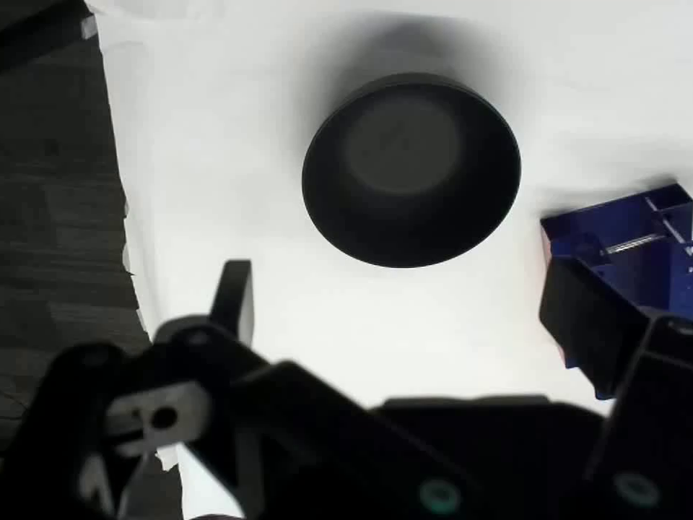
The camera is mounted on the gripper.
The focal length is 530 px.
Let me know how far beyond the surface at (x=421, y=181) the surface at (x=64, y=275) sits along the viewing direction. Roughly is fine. Around 40in.
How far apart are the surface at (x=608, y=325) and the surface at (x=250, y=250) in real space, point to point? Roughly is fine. Around 18in.
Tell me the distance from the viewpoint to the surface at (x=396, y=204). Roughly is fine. Around 20in.
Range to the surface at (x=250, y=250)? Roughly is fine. Around 22in.
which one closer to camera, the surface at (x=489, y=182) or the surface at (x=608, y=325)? The surface at (x=608, y=325).
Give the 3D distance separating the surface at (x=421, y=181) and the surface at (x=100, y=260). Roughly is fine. Around 49in.
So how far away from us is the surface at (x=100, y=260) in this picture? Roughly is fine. Around 58in.
